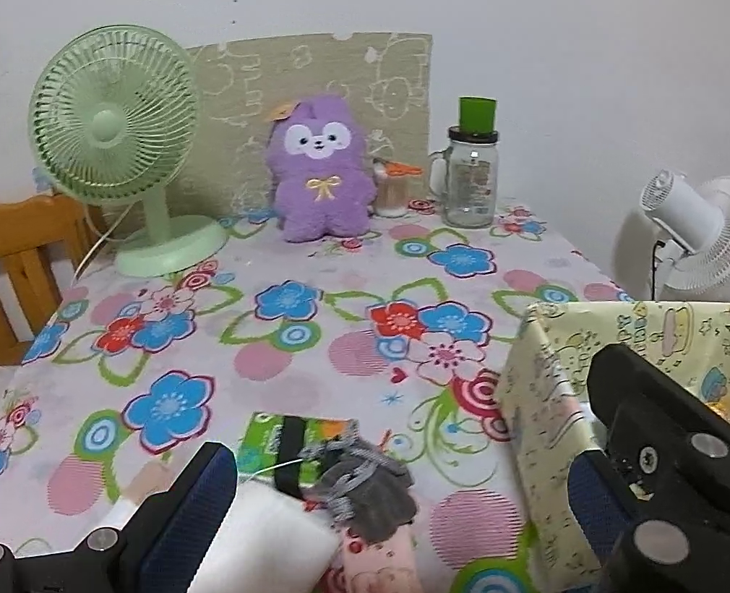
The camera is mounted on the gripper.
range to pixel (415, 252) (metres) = 0.567
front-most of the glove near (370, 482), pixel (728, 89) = glove near (370, 482)
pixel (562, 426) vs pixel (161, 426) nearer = pixel (562, 426)
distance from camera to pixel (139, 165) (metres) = 0.446
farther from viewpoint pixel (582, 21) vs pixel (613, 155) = pixel (613, 155)
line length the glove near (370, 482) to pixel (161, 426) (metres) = 0.196
